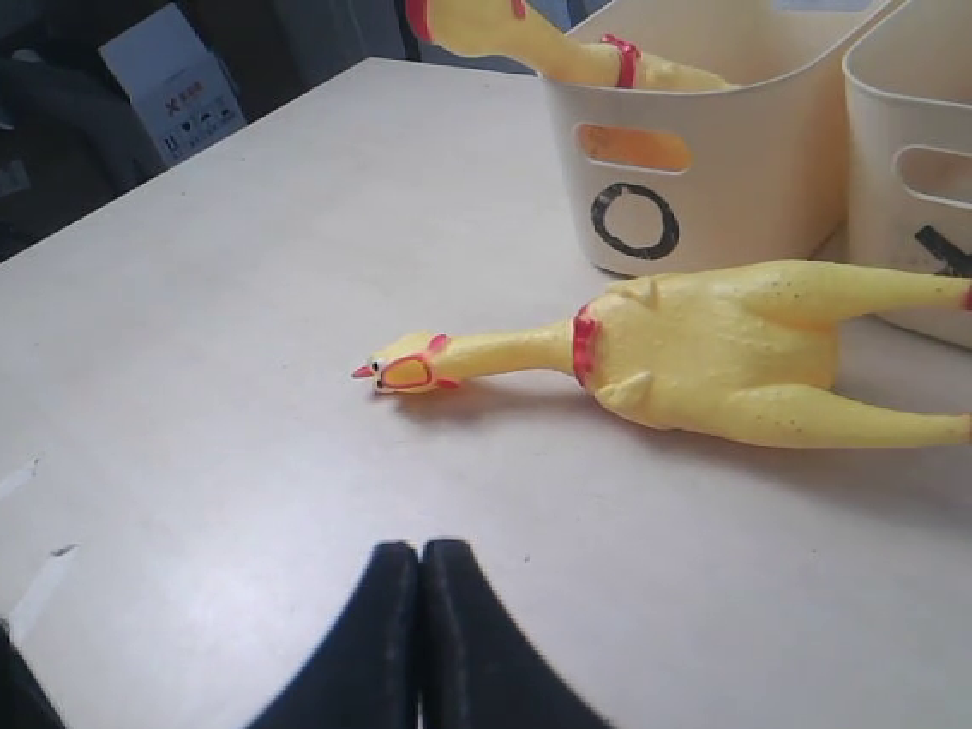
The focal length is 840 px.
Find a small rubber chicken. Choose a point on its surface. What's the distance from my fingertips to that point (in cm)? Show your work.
Where the fingertips would meet: at (417, 600), depth ≈ 12.0 cm
Small rubber chicken: at (726, 352), depth ≈ 42.2 cm
Forward = object depth - fingertip depth = 42.2 - 12.0 = 30.2 cm
Right of the fingertips ≈ 15.2 cm
Down from the fingertips ≈ -4.4 cm
Distance = √(forward² + right² + down²) = √(30.2² + 15.2² + (-4.4)²) = 34.1 cm
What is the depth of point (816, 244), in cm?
53.1
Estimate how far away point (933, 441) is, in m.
0.36
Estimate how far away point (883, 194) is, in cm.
43.0
